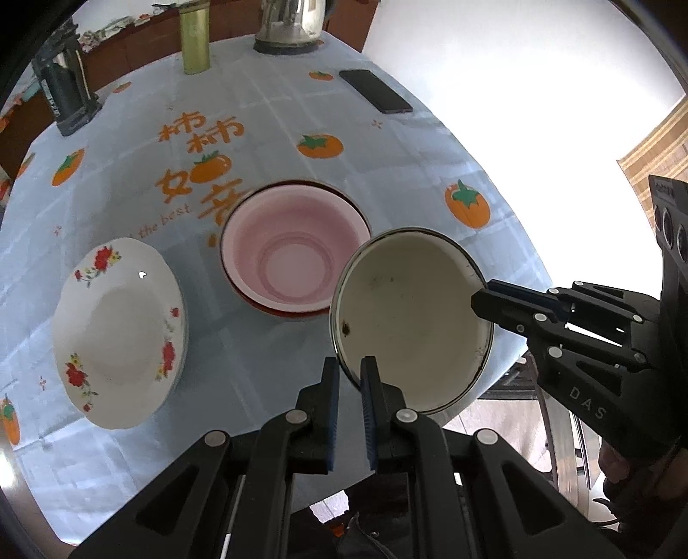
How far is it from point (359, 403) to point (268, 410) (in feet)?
0.286

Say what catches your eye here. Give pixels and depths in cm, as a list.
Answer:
- table (266,128): 31.2 cm
- cream enamel bowl (413,322): 18.4 cm
- pink bowl (296,253): 24.2 cm

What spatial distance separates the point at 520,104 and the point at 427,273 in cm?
86.0

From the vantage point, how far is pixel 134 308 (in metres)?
0.198

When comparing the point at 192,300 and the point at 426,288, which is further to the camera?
the point at 192,300

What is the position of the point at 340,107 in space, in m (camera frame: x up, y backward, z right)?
(0.312, -0.357, -0.010)

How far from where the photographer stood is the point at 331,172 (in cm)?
30.8

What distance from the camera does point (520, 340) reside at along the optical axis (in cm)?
30.2

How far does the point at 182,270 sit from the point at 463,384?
0.888 ft

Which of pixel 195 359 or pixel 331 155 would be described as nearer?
pixel 195 359

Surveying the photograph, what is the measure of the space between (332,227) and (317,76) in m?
0.395

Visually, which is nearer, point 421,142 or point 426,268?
point 426,268

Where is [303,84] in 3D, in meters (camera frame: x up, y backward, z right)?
(0.386, -0.363, -0.078)

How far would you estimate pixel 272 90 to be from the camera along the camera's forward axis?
0.344 m

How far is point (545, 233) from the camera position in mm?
644

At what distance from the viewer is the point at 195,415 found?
0.201 m

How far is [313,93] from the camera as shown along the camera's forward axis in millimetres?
358

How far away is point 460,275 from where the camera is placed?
0.533 feet
